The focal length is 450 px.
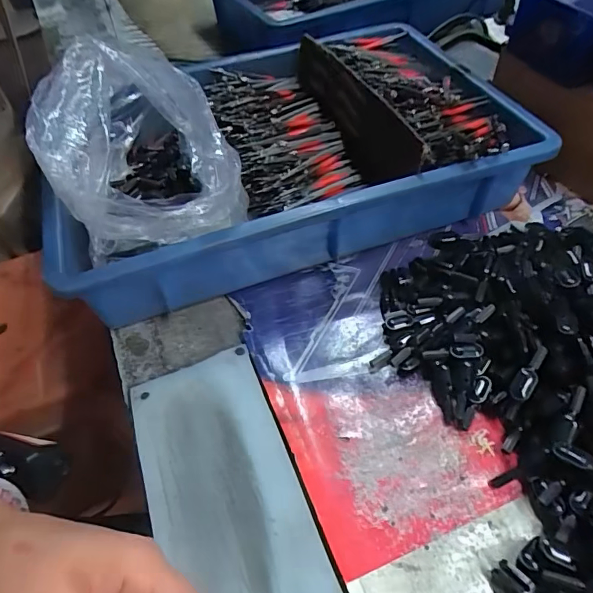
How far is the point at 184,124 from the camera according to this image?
1.352 feet

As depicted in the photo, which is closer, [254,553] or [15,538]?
[15,538]

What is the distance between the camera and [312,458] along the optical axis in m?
0.307

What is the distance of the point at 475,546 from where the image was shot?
0.272 meters

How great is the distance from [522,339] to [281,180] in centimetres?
23.9

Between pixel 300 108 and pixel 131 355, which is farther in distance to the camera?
pixel 300 108

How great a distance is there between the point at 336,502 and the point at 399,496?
0.041 metres

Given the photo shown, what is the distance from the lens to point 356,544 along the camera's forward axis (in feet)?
0.899

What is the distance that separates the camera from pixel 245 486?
0.293 m

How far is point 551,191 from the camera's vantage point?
46.6cm

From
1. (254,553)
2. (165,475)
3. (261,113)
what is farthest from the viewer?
(261,113)

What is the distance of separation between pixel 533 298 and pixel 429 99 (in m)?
0.214

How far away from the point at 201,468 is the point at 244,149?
0.942 feet

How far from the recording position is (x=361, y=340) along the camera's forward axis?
1.213 ft

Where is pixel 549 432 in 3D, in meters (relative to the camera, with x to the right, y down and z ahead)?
(0.165, 0.089, 0.295)

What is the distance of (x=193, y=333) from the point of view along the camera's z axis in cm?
38.1

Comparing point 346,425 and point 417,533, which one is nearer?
point 417,533

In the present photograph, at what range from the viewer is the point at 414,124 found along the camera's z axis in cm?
40.7

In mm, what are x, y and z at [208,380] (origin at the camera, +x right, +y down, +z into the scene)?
(-67, 64, 344)

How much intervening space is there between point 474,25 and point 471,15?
0.119 ft

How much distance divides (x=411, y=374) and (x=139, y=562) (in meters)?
0.221

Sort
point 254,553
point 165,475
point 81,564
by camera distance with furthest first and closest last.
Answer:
1. point 165,475
2. point 254,553
3. point 81,564

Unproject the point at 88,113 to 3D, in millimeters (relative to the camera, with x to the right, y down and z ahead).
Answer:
(-177, -156, 386)
